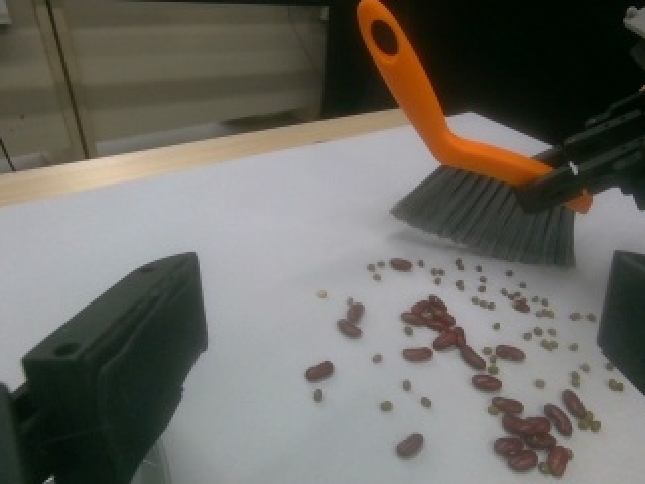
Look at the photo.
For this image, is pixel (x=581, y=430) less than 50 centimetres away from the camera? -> yes
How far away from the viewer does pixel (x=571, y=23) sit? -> 88.8 centimetres
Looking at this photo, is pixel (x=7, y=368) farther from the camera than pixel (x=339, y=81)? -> no
